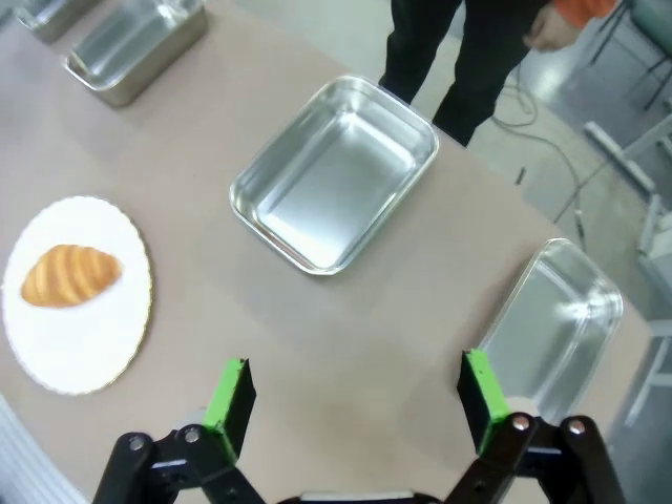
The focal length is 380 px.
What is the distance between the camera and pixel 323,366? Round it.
35 centimetres

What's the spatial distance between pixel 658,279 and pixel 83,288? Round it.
198 centimetres

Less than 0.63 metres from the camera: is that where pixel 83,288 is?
yep

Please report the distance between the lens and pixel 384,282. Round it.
37 centimetres

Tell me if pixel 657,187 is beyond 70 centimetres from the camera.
yep

